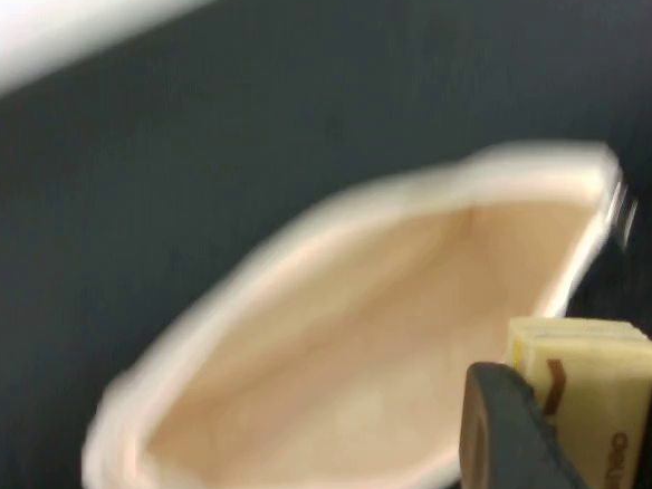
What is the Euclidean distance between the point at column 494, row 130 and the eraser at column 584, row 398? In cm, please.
30.2

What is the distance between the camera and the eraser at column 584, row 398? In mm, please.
104

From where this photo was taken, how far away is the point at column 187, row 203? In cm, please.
35.7

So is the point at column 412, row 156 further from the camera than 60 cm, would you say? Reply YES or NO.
NO

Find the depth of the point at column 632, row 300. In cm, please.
36.8

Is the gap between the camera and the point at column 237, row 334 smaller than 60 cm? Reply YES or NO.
YES

